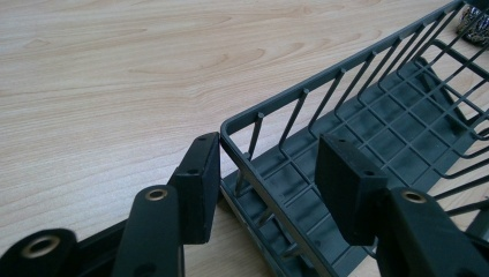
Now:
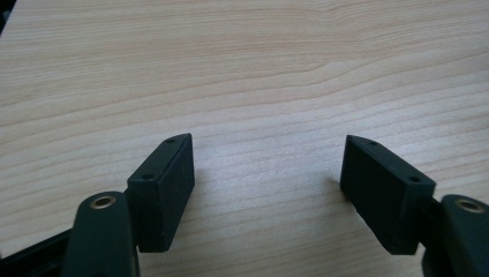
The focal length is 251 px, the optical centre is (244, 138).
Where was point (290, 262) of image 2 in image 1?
out of view
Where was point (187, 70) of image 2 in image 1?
[85, 161]
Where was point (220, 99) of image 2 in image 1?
[111, 183]
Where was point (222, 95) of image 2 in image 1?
[112, 179]
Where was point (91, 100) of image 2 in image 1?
[6, 197]
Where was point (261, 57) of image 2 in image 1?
[142, 143]
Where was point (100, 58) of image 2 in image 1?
[12, 157]
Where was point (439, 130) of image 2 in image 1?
hidden
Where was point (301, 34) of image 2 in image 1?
[174, 120]
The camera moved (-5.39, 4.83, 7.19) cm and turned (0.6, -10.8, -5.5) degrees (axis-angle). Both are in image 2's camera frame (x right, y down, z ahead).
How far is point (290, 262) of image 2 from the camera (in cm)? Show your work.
In image 1: out of view, so can't triangulate
Depth ≈ 9.6 cm
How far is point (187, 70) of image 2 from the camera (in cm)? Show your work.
In image 1: (85, 161)
Lens distortion: small
Without the rotation = (85, 161) rotated by (-0.6, 10.8, 5.5) degrees = (143, 150)
Parallax in y = 150 - 70 = 80 px
Pixels from centre = 150 - 138 = 12 px
Depth = (focal length * move down - pixels from centre * move ahead) / parallax = (251 * 4.83 - 12 * 7.19) / 80 = (1212.33 - 86.28) / 80 = 1126.05 / 80 = 14.1 cm
